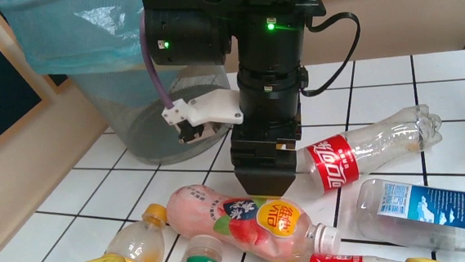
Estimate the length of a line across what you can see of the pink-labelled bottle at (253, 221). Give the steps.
Actual size ≈ 5.6 cm
Edges: (248, 251), (258, 198)
Apparent size = √((258 - 248)² + (251 - 198)²) = 54 px
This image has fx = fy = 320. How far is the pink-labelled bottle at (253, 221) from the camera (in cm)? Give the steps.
Distance = focal length · actual size / apparent size = 320 · 5.6 / 54 = 33.2 cm
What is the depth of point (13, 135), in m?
0.552
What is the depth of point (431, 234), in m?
0.301
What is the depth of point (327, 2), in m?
0.628
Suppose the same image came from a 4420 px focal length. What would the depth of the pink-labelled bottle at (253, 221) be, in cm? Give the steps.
Distance = focal length · actual size / apparent size = 4420 · 5.6 / 54 = 458.4 cm
